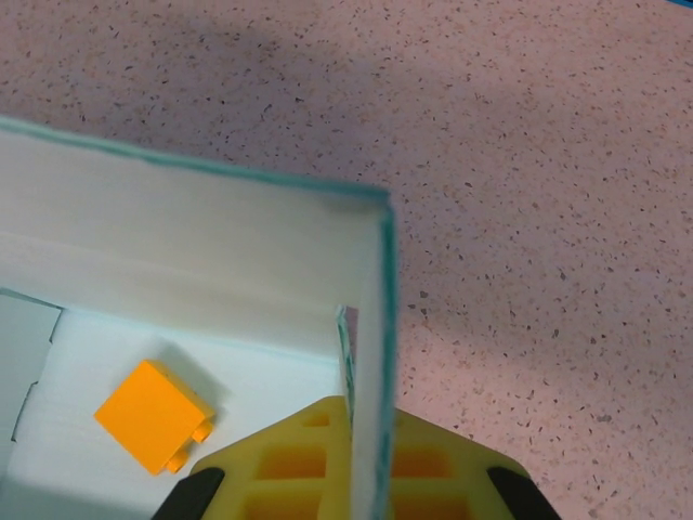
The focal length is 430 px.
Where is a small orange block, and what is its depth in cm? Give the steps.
Pixel: (153, 414)
Endpoints: (121, 385), (187, 445)
Size in pixels = √((187 - 121)² + (445 - 385)²) = 89 px
True size ≈ 3.9 cm
Depth = focal length · true size / size in pixels = 430 · 3.9 / 89 = 18.8 cm
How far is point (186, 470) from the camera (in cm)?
18.8
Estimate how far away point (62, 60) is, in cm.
24.7
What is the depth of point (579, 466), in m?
0.20
